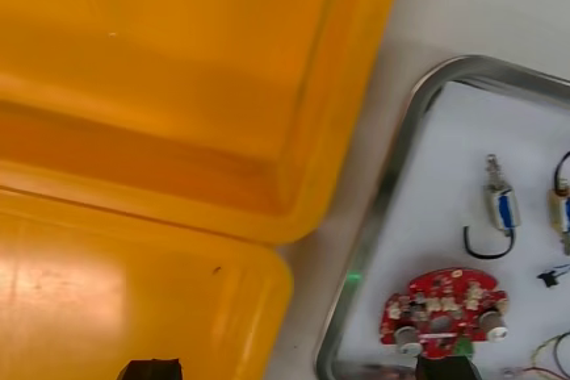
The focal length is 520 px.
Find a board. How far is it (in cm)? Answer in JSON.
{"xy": [443, 312], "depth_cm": 36.8}
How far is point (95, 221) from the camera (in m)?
0.268
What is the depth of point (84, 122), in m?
0.315
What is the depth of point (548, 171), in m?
0.351
